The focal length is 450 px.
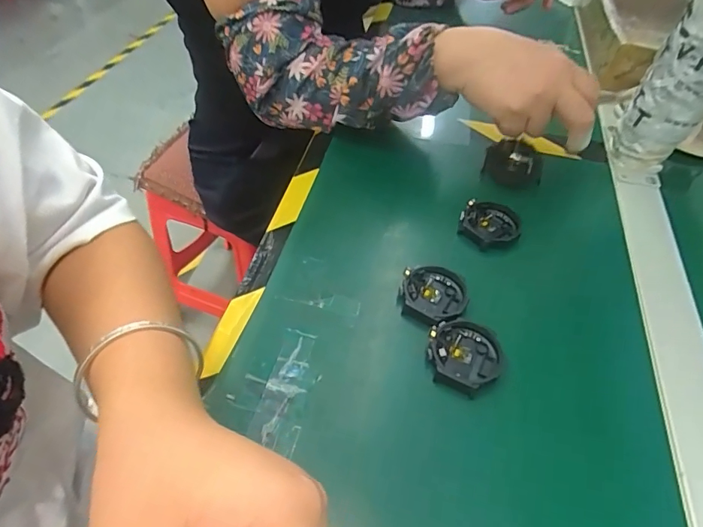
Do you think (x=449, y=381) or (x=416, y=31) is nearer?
(x=449, y=381)

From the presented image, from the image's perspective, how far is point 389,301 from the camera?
1.156 ft

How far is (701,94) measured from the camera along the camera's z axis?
40.3 cm

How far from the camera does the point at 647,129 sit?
1.441 feet

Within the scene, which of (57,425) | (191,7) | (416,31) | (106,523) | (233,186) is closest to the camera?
(106,523)

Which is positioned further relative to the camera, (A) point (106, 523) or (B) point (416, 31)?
(B) point (416, 31)

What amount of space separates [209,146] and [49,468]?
0.523 metres

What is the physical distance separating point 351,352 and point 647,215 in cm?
32.9

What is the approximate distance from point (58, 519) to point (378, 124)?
437 mm

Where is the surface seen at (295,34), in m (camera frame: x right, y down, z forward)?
(-0.056, -0.226, 0.447)

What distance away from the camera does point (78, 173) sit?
0.913 feet

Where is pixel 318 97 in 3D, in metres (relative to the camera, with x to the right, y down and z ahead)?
(-0.034, -0.168, 0.459)

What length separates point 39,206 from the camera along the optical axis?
0.244 m

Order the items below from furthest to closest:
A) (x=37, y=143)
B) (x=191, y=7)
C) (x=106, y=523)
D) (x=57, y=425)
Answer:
(x=191, y=7) → (x=57, y=425) → (x=37, y=143) → (x=106, y=523)

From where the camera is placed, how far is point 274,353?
1.031 ft

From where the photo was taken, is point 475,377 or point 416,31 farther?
point 416,31

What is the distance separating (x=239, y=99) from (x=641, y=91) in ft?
1.487

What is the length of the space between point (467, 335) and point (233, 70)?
377 mm

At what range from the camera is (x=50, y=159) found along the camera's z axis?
0.869ft

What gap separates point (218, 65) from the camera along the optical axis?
58.4 centimetres

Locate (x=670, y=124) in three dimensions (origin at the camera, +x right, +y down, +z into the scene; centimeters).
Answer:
(28.3, -12.4, 42.9)

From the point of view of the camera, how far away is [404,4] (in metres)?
0.730

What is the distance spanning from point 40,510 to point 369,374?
0.720ft
